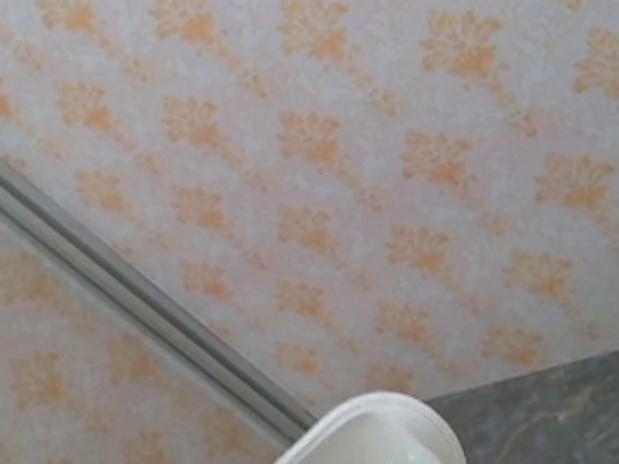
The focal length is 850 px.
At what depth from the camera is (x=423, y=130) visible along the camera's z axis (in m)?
0.574

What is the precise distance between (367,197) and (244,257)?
0.154 meters

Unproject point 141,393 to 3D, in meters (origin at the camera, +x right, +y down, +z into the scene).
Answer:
(-0.161, 0.156, 0.808)

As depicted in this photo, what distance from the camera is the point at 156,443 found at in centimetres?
80.0

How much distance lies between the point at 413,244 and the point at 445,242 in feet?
0.090

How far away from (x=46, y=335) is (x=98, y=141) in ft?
0.628

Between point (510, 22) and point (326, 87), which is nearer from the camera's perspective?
point (510, 22)

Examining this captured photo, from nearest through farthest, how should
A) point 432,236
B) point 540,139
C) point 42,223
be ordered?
point 540,139
point 432,236
point 42,223

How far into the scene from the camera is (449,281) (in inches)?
26.46

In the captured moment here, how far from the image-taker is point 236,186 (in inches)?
26.87

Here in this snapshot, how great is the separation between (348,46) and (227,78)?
10.0cm

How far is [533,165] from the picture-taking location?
1.847ft

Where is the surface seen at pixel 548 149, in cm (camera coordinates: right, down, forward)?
(15.7, -5.3, 55.0)

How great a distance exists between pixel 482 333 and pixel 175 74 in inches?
12.78

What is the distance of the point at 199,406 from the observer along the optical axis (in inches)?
33.35

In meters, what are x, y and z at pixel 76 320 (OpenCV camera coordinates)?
(-0.217, 0.083, 0.790)

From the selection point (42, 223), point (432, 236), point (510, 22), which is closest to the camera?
point (510, 22)

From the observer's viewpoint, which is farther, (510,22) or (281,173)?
(281,173)

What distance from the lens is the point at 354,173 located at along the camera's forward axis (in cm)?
62.7

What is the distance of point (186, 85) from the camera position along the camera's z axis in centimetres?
62.1

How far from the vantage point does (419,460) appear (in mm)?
110

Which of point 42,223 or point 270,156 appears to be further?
point 42,223

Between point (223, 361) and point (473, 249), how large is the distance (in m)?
0.323
